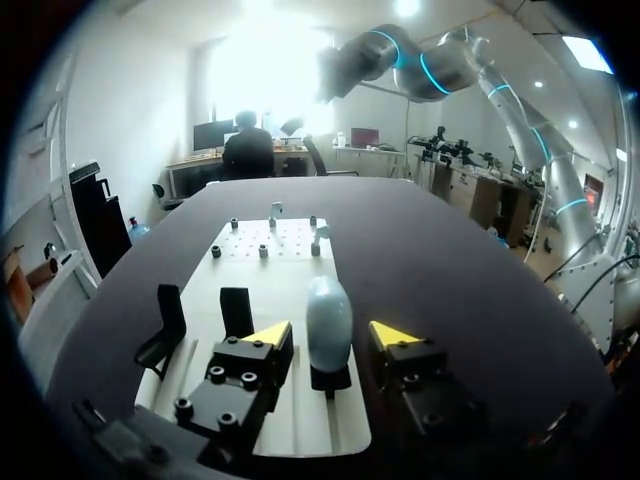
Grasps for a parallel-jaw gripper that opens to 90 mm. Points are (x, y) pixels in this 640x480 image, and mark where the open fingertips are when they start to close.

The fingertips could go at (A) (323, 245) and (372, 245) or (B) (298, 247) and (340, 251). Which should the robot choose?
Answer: B

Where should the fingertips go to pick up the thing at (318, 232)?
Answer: [[294, 248], [344, 249]]

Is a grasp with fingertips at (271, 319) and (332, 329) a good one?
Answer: No

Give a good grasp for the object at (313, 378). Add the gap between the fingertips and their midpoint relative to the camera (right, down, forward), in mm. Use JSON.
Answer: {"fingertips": [[288, 340], [368, 341]], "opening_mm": 45, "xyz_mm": [0, 53, 106]}

